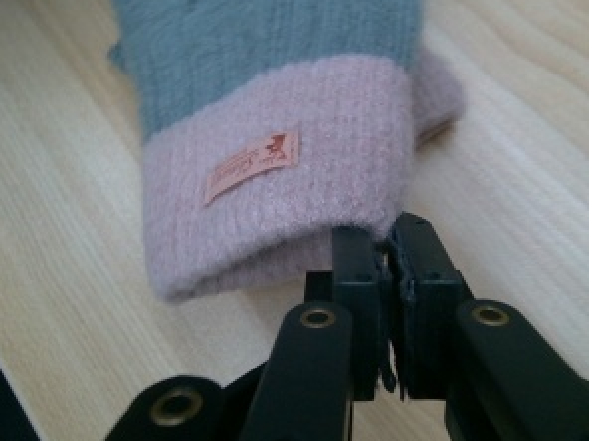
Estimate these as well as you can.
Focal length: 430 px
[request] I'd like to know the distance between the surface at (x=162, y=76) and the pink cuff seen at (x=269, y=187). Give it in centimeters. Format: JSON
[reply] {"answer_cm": 8.2}
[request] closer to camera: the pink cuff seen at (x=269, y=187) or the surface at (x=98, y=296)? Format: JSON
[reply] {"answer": "pink cuff seen at (x=269, y=187)"}
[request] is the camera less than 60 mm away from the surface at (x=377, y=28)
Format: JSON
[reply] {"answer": false}
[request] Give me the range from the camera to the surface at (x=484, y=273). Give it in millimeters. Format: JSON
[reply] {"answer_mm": 146}
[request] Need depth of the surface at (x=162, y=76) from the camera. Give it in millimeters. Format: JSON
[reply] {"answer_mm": 167}
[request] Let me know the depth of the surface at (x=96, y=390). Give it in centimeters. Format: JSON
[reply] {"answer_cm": 16.1}
